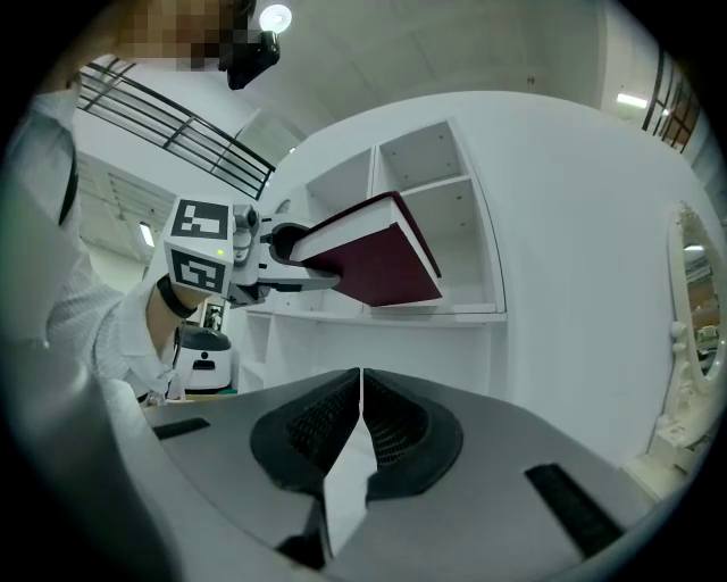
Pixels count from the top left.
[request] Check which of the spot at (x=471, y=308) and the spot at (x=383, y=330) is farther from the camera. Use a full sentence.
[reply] Of the spot at (x=471, y=308) and the spot at (x=383, y=330), the camera is farther from the spot at (x=383, y=330).
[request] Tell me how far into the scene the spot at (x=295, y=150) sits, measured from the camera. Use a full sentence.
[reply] Measured from the camera, the spot at (x=295, y=150) is 80.2 in away.
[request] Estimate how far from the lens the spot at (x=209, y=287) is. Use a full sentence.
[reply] The spot at (x=209, y=287) has a depth from the camera of 5.4 in.
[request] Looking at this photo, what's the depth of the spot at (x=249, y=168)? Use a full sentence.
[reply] The image puts the spot at (x=249, y=168) at a depth of 80.0 in.
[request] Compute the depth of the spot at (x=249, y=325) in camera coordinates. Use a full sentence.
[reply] The spot at (x=249, y=325) has a depth from the camera of 29.1 in.
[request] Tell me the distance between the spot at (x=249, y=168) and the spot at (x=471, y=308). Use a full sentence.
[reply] The 3D distance between the spot at (x=249, y=168) and the spot at (x=471, y=308) comes to 126.8 in.
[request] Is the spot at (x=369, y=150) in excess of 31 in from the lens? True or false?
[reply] false
